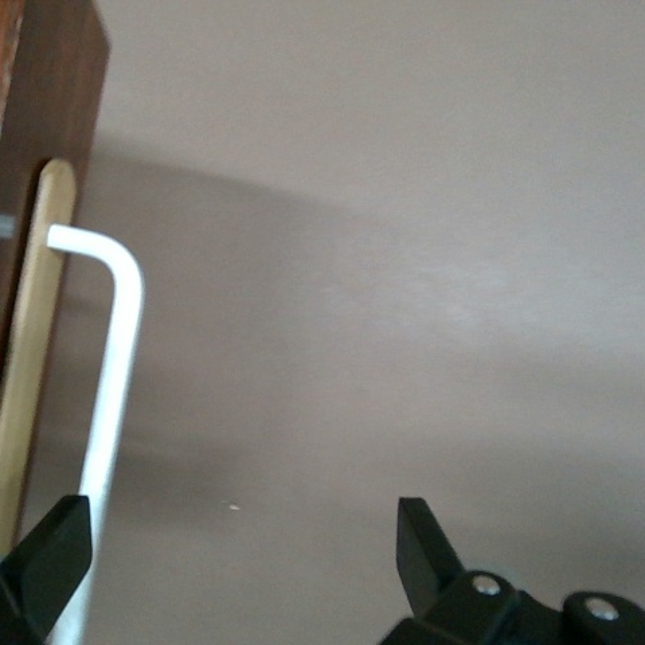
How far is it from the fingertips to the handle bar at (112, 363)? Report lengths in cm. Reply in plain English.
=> 6.6 cm.
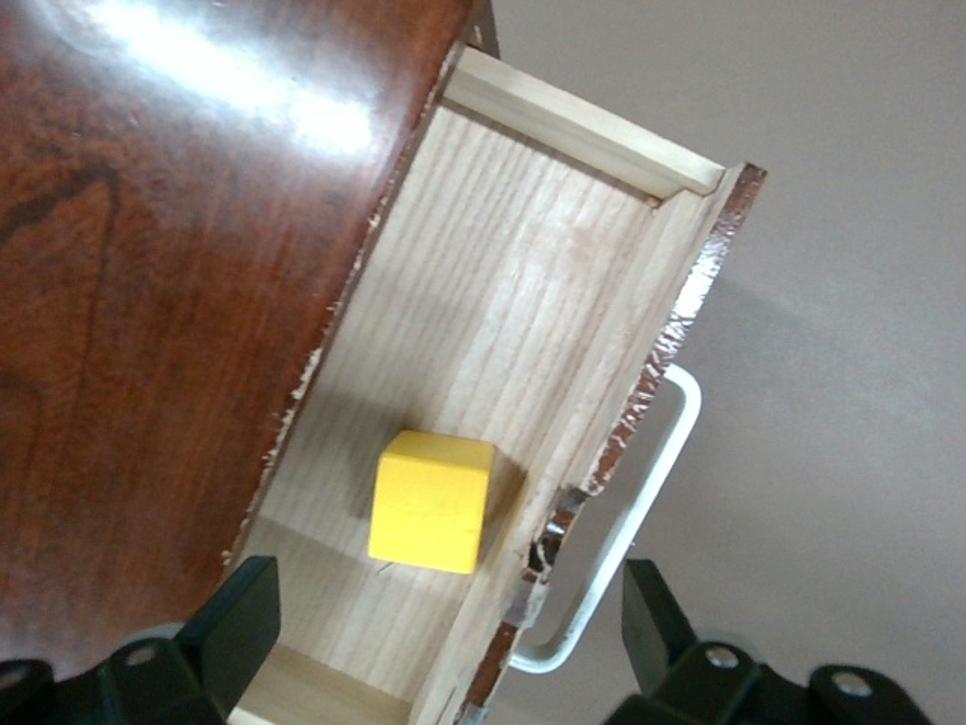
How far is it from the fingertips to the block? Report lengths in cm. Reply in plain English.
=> 9.4 cm.
